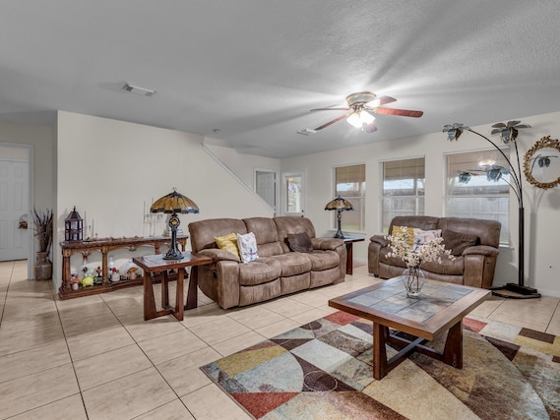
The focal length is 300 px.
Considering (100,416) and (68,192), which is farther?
(68,192)

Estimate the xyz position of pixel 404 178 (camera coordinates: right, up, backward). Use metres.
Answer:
(2.41, 0.61, -5.84)

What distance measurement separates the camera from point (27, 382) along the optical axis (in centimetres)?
207

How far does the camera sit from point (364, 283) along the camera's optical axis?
4.68m

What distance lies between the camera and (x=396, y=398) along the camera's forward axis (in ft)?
6.37

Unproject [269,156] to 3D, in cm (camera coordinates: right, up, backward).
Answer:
(-29, 137, -775)

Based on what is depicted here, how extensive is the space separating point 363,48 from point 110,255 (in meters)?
4.28

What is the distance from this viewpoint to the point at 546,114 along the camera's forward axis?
413 centimetres

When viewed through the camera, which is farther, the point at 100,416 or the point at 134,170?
the point at 134,170

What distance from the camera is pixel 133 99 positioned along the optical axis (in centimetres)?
360

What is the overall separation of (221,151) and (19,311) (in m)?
4.45

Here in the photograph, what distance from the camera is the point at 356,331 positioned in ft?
9.52

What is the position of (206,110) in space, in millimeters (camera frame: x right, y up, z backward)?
(-996, 1336, -4024)

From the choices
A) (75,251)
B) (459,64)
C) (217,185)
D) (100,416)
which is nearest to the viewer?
(100,416)

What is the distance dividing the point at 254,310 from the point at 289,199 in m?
4.82

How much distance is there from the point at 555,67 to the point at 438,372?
9.27ft

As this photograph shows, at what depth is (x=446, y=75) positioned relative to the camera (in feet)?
9.42

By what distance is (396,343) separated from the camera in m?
2.64

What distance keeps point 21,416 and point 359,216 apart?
19.6 ft

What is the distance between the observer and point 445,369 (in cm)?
228

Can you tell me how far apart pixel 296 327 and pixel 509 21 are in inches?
117

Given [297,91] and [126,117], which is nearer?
[297,91]

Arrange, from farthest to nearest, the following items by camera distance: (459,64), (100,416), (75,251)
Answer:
1. (75,251)
2. (459,64)
3. (100,416)
